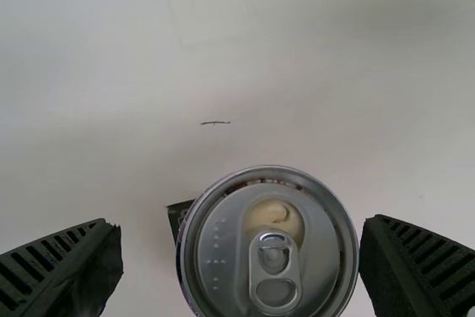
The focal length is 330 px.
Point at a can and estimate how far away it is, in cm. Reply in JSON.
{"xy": [267, 245], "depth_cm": 10.0}
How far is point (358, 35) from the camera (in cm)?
29.9
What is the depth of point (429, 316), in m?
0.074
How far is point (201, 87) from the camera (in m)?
0.262
